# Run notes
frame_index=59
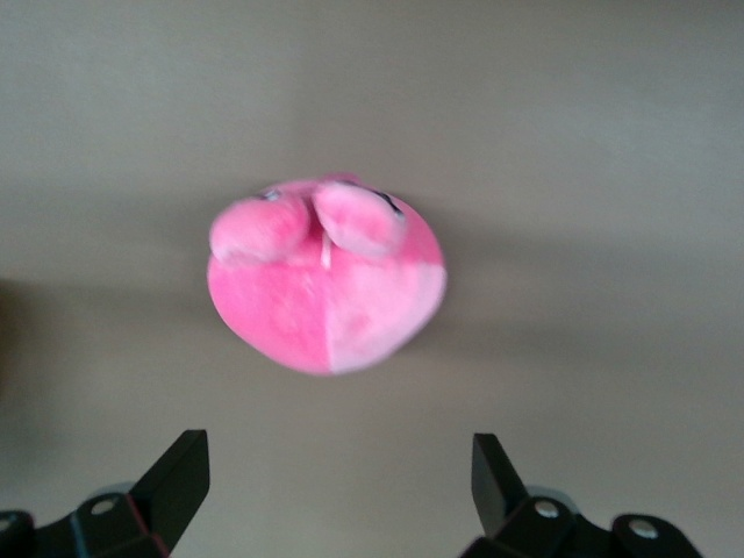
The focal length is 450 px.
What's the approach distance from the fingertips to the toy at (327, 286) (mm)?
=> 138 mm.
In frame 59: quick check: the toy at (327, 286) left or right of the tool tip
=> Left.
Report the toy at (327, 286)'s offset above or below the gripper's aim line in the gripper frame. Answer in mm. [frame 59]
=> Up 40 mm.
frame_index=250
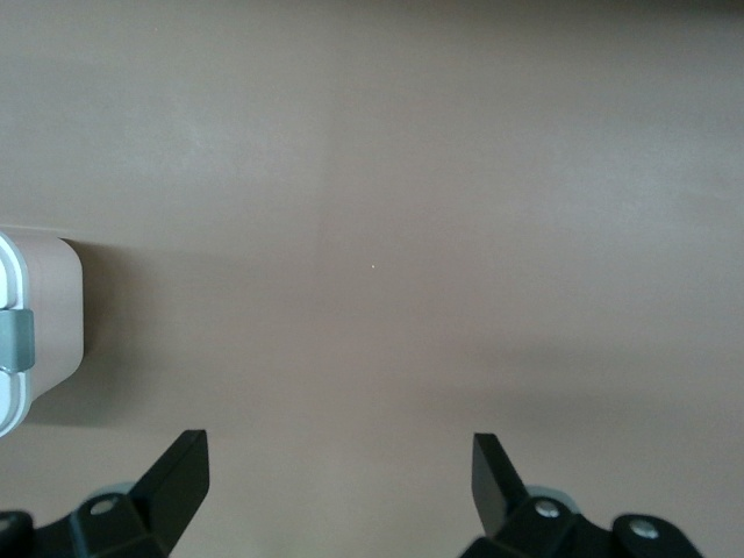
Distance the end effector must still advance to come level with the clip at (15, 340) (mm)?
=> 272 mm.
